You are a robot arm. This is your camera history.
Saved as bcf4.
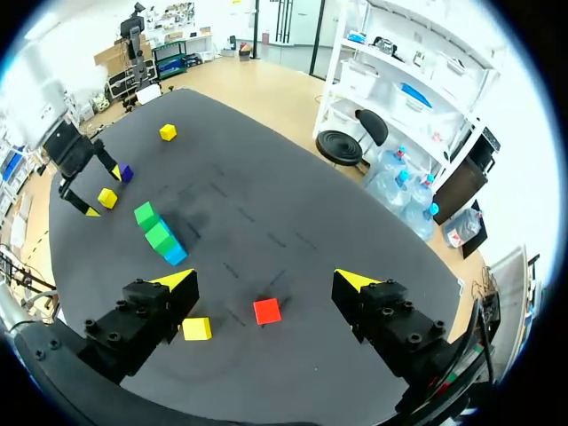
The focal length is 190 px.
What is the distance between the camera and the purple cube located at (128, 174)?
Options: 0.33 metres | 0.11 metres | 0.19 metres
0.33 metres
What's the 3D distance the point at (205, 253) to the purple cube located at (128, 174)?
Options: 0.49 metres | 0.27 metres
0.27 metres
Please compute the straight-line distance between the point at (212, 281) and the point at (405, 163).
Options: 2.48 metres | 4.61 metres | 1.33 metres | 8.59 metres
1.33 metres
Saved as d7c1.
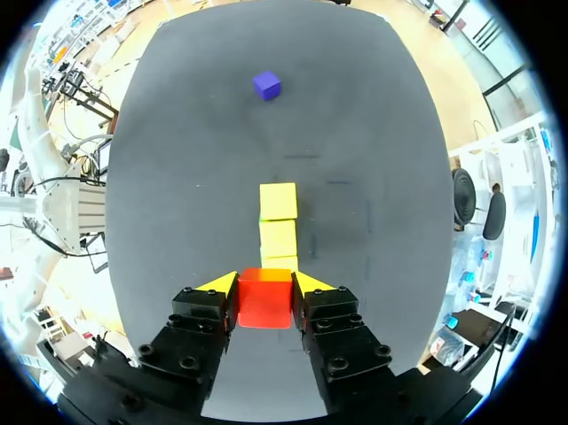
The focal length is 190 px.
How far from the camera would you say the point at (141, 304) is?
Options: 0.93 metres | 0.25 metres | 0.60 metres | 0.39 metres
0.25 metres
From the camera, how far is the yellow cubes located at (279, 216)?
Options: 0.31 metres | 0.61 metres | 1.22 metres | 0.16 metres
0.16 metres
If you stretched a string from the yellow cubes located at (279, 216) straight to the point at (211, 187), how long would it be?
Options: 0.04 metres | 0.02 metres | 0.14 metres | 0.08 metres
0.14 metres
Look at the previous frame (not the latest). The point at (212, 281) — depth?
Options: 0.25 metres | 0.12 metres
0.25 metres
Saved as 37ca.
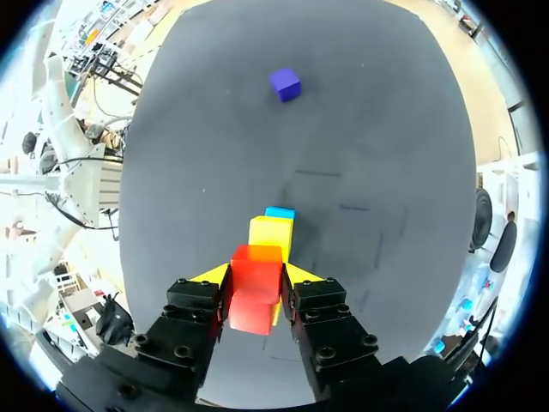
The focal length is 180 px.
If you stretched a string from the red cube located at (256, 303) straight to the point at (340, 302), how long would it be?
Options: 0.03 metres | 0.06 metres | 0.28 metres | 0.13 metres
0.06 metres
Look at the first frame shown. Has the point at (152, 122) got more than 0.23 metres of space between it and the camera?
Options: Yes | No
Yes
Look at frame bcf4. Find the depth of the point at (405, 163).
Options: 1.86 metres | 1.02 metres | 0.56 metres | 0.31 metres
1.02 metres
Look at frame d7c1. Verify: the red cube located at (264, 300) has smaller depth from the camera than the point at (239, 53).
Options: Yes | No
Yes
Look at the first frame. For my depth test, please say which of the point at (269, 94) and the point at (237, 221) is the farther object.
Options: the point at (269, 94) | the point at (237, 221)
the point at (269, 94)
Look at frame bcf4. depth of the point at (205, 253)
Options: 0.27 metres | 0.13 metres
0.27 metres
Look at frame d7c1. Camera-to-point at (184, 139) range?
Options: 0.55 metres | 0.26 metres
0.26 metres
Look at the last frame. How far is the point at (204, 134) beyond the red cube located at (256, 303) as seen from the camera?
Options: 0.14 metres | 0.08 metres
0.14 metres
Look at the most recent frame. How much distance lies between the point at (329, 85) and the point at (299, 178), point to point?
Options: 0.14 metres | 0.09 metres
0.14 metres
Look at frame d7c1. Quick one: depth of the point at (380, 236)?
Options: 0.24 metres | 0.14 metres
0.24 metres
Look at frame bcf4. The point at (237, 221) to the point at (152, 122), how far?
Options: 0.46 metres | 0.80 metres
0.46 metres
